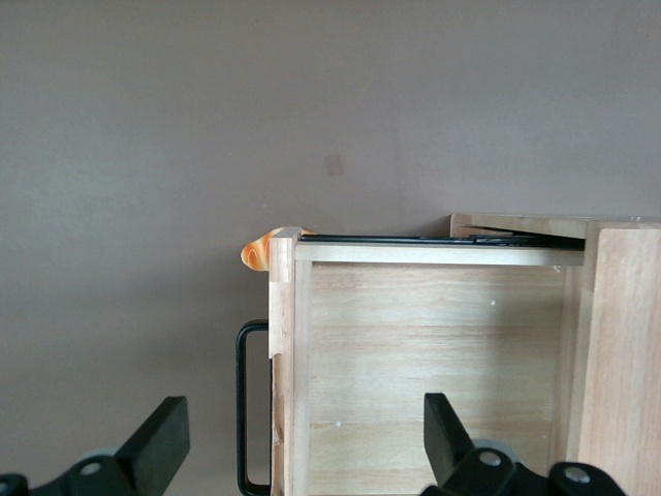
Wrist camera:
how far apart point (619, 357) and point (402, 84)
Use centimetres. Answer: 45.1 centimetres.
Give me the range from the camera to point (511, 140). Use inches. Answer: 23.7 inches.
